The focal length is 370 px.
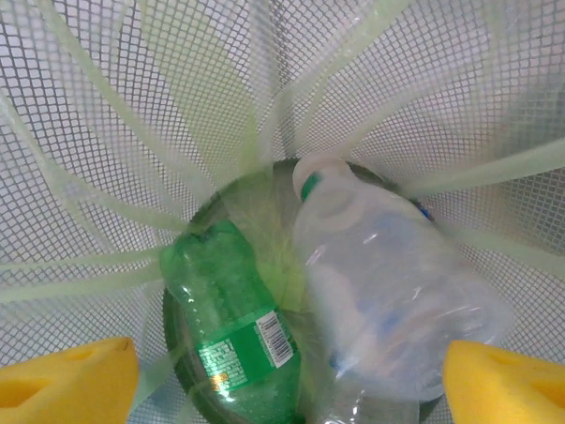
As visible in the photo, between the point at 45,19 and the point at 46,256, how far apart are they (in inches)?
3.66

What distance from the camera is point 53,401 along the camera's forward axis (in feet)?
0.207

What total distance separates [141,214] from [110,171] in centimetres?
4.8

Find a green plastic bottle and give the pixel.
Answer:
[234, 326]

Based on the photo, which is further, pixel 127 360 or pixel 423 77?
pixel 423 77

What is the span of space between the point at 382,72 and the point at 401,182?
0.360ft

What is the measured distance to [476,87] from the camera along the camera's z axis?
0.445 ft

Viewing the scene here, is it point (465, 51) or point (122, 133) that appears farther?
point (122, 133)

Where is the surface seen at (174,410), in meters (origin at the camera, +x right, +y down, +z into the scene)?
(-0.071, 0.131, 0.242)

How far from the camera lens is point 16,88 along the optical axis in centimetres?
10.3

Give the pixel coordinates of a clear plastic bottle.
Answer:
[392, 298]

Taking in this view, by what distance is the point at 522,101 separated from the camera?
125 mm

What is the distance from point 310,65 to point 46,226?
0.418 feet

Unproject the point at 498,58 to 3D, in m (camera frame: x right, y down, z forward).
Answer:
(0.070, -0.050, 0.118)

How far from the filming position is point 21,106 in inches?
4.19

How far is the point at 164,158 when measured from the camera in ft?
0.601

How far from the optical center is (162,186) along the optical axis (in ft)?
0.668

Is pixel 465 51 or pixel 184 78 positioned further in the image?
pixel 184 78

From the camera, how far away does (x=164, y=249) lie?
23.4 centimetres
